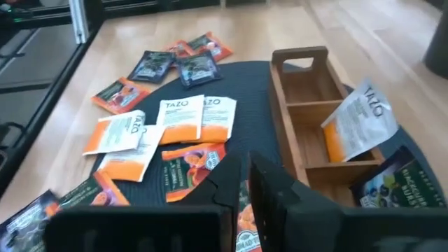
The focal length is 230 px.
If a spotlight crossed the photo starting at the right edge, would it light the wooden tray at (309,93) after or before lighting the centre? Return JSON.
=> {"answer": "before"}
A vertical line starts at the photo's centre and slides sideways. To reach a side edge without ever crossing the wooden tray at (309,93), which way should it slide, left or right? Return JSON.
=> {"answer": "left"}
